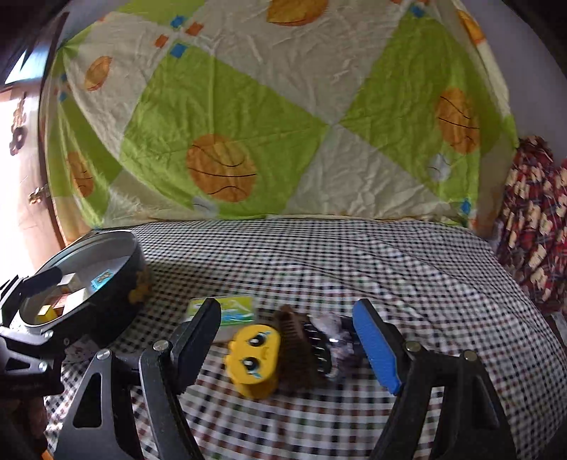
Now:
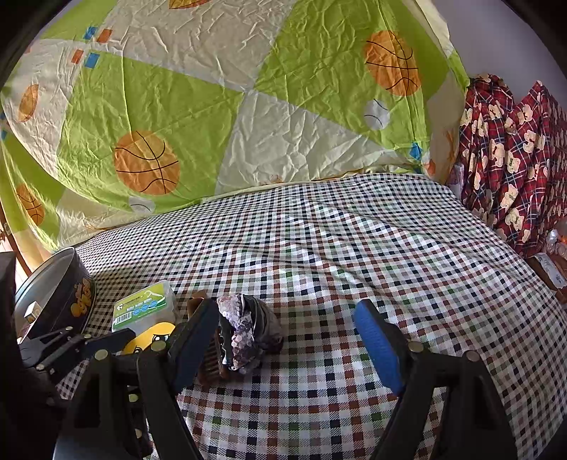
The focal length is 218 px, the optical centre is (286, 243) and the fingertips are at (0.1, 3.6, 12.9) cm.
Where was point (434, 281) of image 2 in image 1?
[474, 323]
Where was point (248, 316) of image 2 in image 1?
[347, 333]
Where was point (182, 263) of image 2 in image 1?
[257, 274]
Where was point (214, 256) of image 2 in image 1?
[291, 274]
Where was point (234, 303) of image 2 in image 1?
[332, 321]
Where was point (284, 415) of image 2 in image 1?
[363, 417]
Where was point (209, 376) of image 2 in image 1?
[295, 383]
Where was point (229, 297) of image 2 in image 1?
[324, 315]
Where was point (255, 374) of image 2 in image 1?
[339, 382]
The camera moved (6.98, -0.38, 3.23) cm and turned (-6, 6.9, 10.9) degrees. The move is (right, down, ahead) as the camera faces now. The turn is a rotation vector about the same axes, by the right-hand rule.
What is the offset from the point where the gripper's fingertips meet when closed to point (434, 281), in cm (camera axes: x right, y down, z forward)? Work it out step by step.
In image 1: (474, 323)
Lens distortion: too large to triangulate
Depth by eye ≈ 18.3 cm
Right of the camera ≈ 15.2 cm
Down from the camera ≈ 3.9 cm
Offset = (right, down, depth) − fingertips = (15.2, 3.9, 18.3) − (0.1, 3.6, 12.9) = (15.1, 0.3, 5.4) cm
Between the fingers? no
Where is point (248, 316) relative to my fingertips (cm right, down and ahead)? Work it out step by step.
In image 1: (347, 333)
Lens distortion: too large to triangulate
Depth by eye ≈ 15.4 cm
Right of the camera ≈ -2.8 cm
Down from the camera ≈ 5.4 cm
Offset = (right, down, depth) − fingertips = (-2.8, 5.4, 15.4) − (0.1, 3.6, 12.9) = (-2.9, 1.8, 2.5) cm
Between the fingers? no
